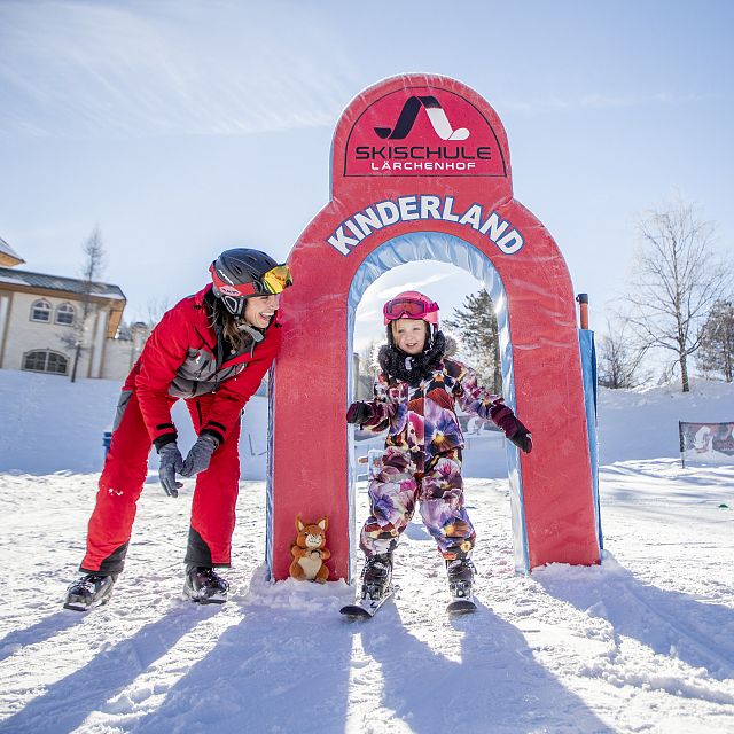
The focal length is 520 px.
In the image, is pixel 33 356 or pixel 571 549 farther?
pixel 33 356

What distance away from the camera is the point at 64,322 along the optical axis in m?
25.0

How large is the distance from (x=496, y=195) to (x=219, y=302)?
1.72 meters

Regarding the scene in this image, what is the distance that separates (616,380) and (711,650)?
107 ft

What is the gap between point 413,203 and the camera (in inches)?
121

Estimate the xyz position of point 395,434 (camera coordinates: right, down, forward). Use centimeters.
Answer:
(14, 33, 257)

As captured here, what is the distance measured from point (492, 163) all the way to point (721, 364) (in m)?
24.4

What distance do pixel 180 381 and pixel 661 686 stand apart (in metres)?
2.24

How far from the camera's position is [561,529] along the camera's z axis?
2.73 metres

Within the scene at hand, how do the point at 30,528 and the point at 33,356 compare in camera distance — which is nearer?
the point at 30,528

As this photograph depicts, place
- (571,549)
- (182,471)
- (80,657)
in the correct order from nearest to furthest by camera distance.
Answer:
(80,657)
(182,471)
(571,549)

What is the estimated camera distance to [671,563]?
8.78 ft

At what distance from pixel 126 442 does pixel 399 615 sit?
58.5 inches

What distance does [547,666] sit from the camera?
5.04 ft

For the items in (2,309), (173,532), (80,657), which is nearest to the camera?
(80,657)

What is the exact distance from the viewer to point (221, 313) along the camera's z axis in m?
2.58

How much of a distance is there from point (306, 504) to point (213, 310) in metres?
1.11

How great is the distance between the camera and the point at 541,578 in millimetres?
2518

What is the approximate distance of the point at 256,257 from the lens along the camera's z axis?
2551mm

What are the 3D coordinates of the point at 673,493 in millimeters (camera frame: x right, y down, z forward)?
(3786, 1564, 6449)

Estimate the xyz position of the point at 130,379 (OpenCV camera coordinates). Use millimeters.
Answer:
(-1219, 62, 2689)

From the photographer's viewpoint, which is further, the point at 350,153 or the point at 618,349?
the point at 618,349

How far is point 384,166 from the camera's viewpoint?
10.3ft
